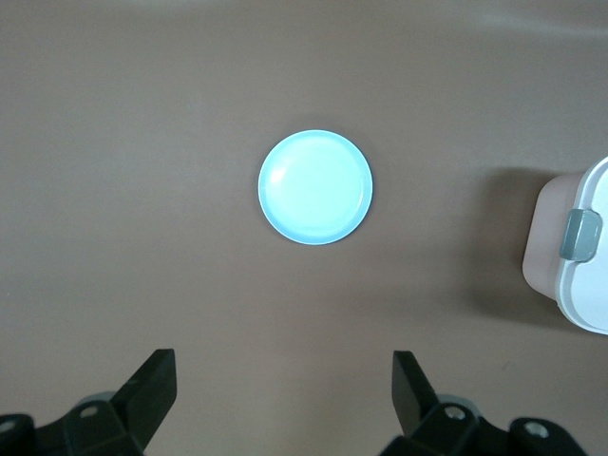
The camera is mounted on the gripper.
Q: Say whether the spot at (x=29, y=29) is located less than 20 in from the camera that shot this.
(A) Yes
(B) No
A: (B)
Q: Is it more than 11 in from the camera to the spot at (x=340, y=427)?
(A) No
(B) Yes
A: (B)
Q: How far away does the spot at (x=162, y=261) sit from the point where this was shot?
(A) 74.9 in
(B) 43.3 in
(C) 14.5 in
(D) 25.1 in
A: (D)
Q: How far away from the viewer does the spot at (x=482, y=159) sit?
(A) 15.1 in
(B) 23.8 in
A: (B)
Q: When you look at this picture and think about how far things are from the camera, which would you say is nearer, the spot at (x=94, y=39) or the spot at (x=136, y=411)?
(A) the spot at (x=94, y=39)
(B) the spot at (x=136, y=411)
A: (B)
